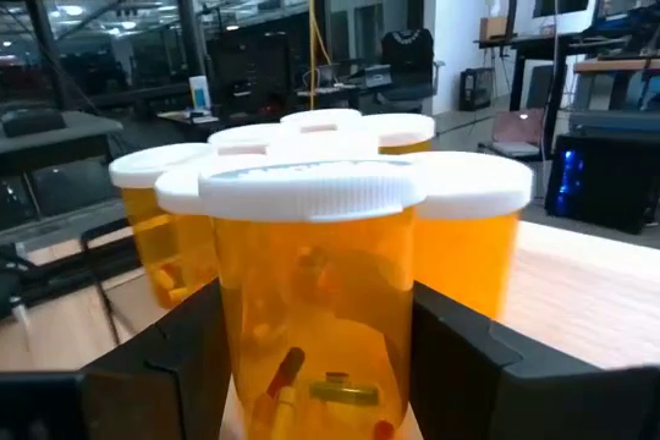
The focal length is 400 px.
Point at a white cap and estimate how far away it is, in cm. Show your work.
Pixel: (138, 169)
Opposite edges: (112, 177), (214, 152)
Apparent span = √((214 − 112)² + (177 − 152)²) = 105 px
True span ≈ 4.3 cm
Distance = focal length × true span / apparent span = 400 × 4.3 / 105 = 16.4 cm
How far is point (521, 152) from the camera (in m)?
2.976
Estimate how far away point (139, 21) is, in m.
3.203
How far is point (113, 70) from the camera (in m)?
3.256
